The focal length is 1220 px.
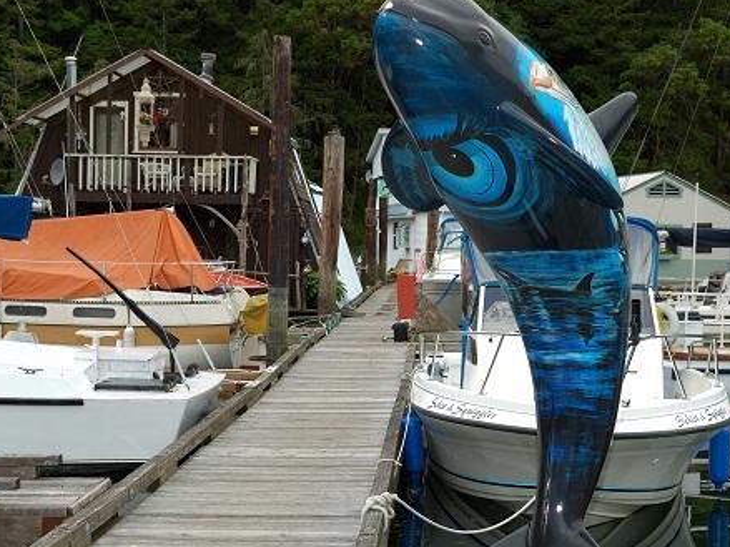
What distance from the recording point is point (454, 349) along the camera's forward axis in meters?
19.0

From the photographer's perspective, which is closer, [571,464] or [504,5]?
[571,464]

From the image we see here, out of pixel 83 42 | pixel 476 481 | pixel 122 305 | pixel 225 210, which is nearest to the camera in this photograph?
pixel 476 481

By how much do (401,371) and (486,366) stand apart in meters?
4.33

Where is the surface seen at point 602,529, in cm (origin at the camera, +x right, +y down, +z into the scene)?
(223, 241, 1145)

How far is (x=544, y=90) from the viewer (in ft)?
17.0

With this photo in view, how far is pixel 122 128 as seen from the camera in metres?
29.2

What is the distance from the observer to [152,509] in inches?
351

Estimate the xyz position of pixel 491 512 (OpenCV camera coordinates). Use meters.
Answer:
(1.26, 2.38, 12.10)

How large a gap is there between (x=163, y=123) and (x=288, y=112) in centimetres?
1262

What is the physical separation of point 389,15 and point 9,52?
39724mm

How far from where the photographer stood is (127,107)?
94.9 feet

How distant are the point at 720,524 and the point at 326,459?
504 cm

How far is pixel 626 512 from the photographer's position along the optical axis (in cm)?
1126

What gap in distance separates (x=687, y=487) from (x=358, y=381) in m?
4.29

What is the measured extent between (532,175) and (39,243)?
15527 millimetres

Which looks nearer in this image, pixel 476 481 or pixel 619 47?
pixel 476 481

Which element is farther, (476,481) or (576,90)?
(576,90)

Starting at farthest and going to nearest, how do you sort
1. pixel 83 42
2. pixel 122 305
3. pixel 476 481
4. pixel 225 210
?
1. pixel 83 42
2. pixel 225 210
3. pixel 122 305
4. pixel 476 481

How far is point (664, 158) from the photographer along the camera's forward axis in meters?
51.6

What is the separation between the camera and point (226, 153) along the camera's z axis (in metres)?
29.0

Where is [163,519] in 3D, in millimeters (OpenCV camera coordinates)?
(-1441, 1763, 8672)

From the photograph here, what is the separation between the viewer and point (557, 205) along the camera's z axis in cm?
526
